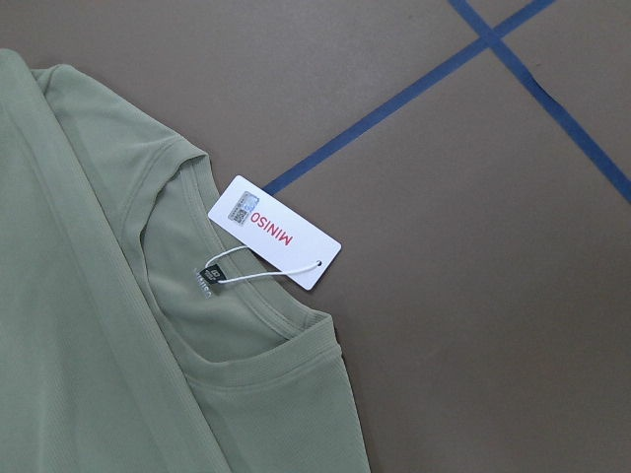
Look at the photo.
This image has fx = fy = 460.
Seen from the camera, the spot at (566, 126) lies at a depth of 30.5 centimetres.
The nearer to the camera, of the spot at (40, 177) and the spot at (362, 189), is the spot at (362, 189).
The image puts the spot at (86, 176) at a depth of 37.6 centimetres.
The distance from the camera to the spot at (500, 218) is 30.2 centimetres.
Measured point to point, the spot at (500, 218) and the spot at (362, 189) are 9.5 centimetres apart.
